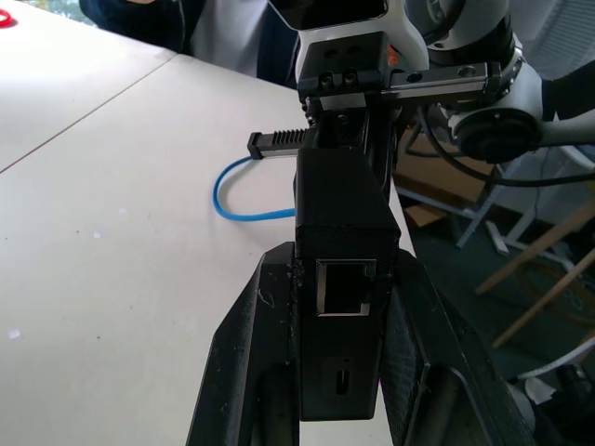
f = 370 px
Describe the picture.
A black gripper holds a black box-shaped object with a square metal-rimmed opening over a pale tabletop, with a blue cable and a white and black robot arm behind it.
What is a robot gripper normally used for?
Grasping and holding objects
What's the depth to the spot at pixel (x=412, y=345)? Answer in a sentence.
From the lens, the spot at pixel (x=412, y=345) is about 6.2 cm away.
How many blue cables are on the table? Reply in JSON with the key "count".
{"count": 1}
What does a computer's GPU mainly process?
Graphics and parallel calculations
